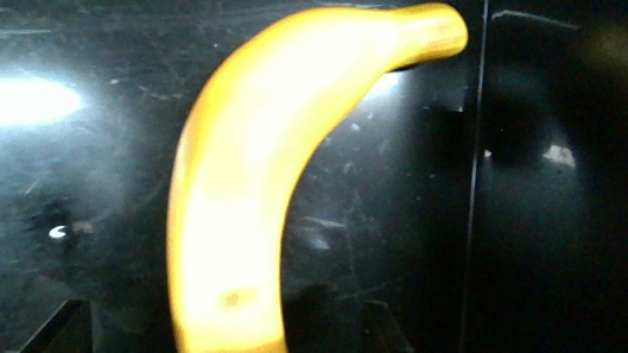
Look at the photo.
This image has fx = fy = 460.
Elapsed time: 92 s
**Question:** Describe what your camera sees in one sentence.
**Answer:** A curved yellow banana, possibly a toy one, lies on a scuffed, shiny black surface, with the dark tips of a gripper showing at the bottom edge.

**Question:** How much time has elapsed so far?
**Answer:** 92 seconds have elapsed.

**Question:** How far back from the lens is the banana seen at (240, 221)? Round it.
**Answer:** The camera is 13 centimetres from the banana seen at (240, 221).

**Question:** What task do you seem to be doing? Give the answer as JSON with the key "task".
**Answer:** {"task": "probably reaching to pick up the banana from the black surface"}

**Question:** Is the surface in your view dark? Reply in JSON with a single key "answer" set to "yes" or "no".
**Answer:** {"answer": "yes"}

